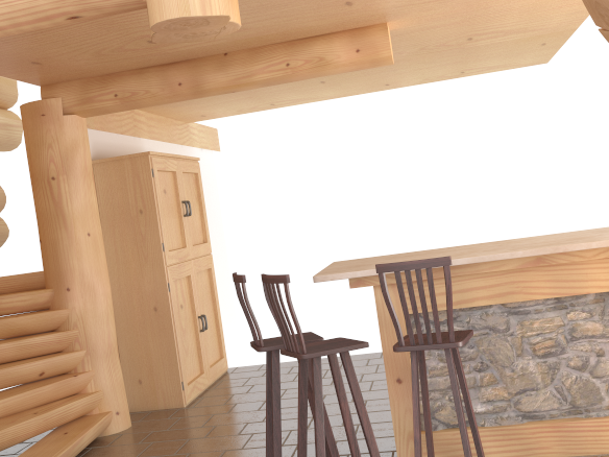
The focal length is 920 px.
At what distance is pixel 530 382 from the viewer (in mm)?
5705

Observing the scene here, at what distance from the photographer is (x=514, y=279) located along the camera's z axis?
5.65m

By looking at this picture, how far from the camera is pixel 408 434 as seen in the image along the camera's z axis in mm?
5778

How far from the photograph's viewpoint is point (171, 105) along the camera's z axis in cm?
1038

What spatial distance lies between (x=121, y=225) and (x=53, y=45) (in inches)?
103

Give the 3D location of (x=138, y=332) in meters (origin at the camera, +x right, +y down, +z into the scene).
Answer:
(-1.56, 0.98, 8.60)

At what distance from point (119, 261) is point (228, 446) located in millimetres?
2444

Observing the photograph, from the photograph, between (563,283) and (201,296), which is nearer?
(563,283)

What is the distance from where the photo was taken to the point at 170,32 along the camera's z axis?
4348 mm

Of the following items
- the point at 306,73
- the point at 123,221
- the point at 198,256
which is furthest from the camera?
the point at 198,256

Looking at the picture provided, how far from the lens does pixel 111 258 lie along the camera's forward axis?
8609 mm

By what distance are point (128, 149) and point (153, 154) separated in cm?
126

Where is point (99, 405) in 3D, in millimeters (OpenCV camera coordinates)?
(-1742, 1503, 7760)

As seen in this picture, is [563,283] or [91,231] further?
[91,231]

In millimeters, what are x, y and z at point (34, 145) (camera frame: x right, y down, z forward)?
(-2303, -709, 7735)

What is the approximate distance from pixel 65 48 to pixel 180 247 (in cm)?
321

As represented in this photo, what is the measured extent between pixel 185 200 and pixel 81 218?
5.57ft

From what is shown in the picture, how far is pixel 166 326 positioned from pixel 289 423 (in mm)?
1760

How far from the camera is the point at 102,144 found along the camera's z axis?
29.5 feet

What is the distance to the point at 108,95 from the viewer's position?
25.2ft

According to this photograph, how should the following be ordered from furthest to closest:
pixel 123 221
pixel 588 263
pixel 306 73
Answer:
1. pixel 123 221
2. pixel 306 73
3. pixel 588 263

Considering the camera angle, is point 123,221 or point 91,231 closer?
point 91,231

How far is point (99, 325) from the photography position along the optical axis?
310 inches
